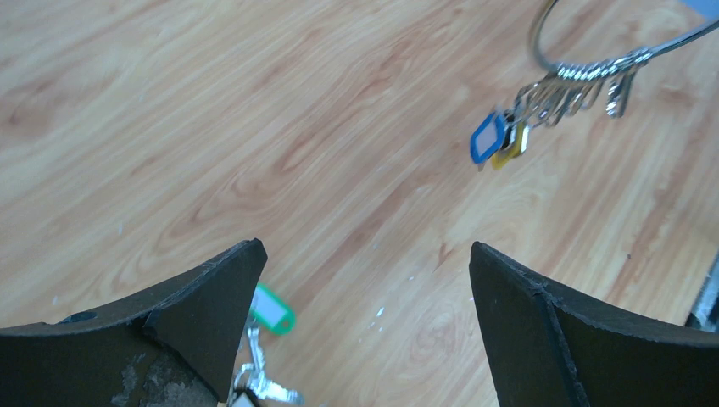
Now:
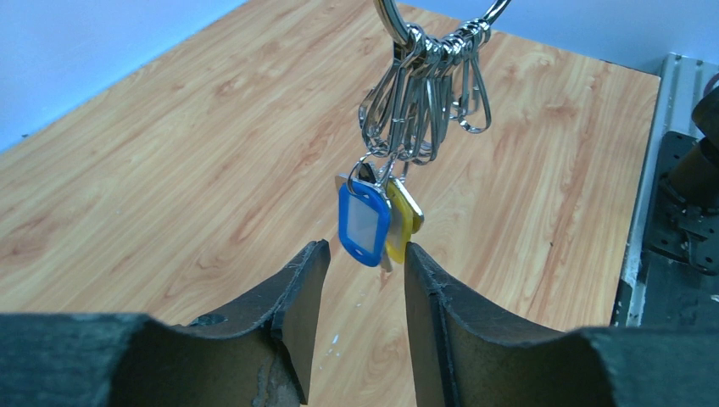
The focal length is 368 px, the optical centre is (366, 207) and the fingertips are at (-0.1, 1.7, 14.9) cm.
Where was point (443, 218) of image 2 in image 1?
[518, 197]
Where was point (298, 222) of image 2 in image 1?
[355, 163]
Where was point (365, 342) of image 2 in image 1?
[412, 321]
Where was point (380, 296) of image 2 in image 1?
[436, 273]
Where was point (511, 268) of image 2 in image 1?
[581, 273]
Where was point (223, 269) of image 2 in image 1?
[263, 201]
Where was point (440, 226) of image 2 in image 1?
[514, 207]
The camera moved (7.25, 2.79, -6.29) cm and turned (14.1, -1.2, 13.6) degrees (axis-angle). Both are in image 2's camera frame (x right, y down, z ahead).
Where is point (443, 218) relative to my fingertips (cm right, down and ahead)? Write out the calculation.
In image 1: (518, 197)
Lens distortion: small
With the camera's turn undone = (518, 197) rotated by (-14.1, 1.2, -13.6) degrees = (533, 251)
Disparity in x = 533 - 443 = 90 px
Pixels from centre = 533 - 366 = 167 px
Depth = (focal length × move right - pixels from centre × move ahead) / disparity = (368 × 7.25 - 167 × (-6.29)) / 90 = (2668 - (-1050.43)) / 90 = 3718.43 / 90 = 41.3 cm
Right of the camera = (x - centre x) × depth / focal length = (443 - 366) × 41.3 / 368 = 8.6 cm
Down from the camera = (y - centre y) × depth / focal length = (218 - 207) × 41.3 / 368 = 1.2 cm
From the fingertips = (right, down, depth) - fingertips = (8.6, 1.2, 41.3) - (-0.1, 1.7, 14.9) = (8.7, -0.5, 26.4) cm
Between the fingers? no
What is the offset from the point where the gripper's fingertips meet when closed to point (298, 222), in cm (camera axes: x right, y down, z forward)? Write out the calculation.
In image 1: (355, 163)
Lens distortion: small
With the camera's turn undone = (355, 163) rotated by (-14.1, 1.2, -13.6) degrees = (363, 256)
Disparity in x = 363 - 298 = 65 px
Pixels from centre = 363 - 366 = -3 px
Depth = (focal length × move right - pixels from centre × move ahead) / disparity = (368 × 7.25 - (-3) × (-6.29)) / 65 = (2668 - 18.87) / 65 = 2649.13 / 65 = 40.8 cm
Right of the camera = (x - centre x) × depth / focal length = (298 - 366) × 40.8 / 368 = -7.5 cm
Down from the camera = (y - centre y) × depth / focal length = (222 - 207) × 40.8 / 368 = 1.7 cm
From the fingertips = (right, down, depth) - fingertips = (-7.5, 1.7, 40.8) - (-0.1, 1.7, 14.9) = (-7.4, 0.0, 25.9) cm
Between the fingers? no
